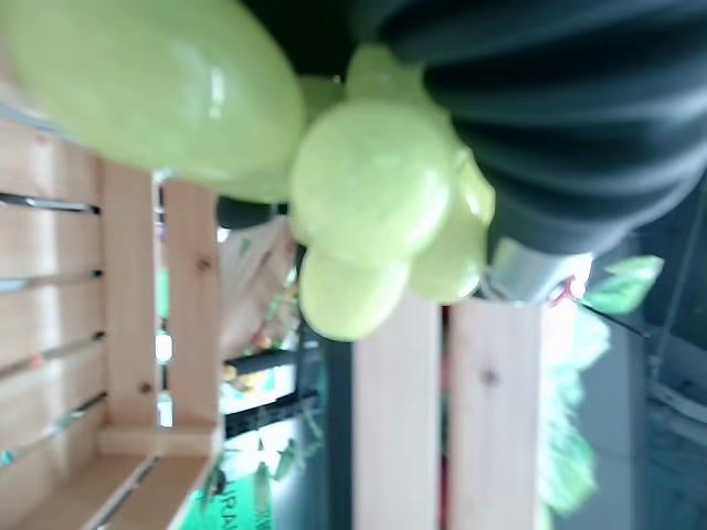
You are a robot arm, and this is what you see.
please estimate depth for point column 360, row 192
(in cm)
5.6 cm.
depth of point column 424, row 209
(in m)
0.057 m.
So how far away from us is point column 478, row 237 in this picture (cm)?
8.8 cm.
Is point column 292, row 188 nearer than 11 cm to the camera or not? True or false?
True.
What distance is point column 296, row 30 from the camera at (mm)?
68 mm.
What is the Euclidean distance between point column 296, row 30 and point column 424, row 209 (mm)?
46 mm.
